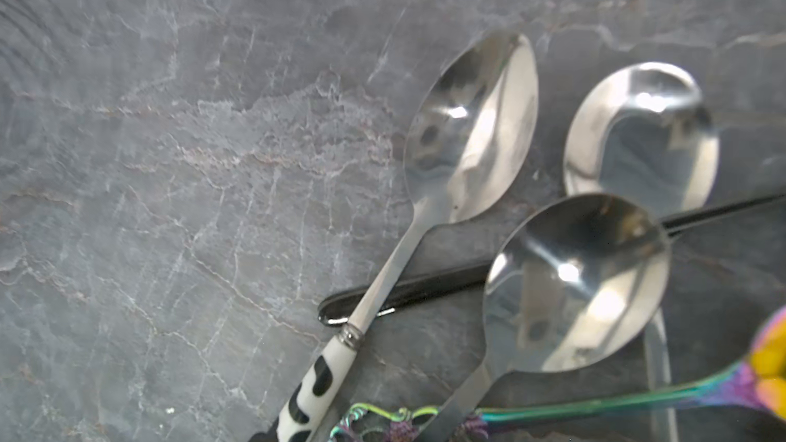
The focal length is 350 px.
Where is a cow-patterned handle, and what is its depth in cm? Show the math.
Position in the image: (310, 400)
Edges: (293, 391), (326, 411)
Apparent size = sqrt((326 - 293)**2 + (411 - 391)**2) = 39 px
Real size ~ 1.3 cm
Distance from the camera = focal length * real size / apparent size = 350 * 1.3 / 39 = 11.7 cm
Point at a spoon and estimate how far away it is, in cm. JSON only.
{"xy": [469, 137], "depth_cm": 11.2}
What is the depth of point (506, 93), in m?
0.107
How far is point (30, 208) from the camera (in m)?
0.193
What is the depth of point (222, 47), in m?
0.159
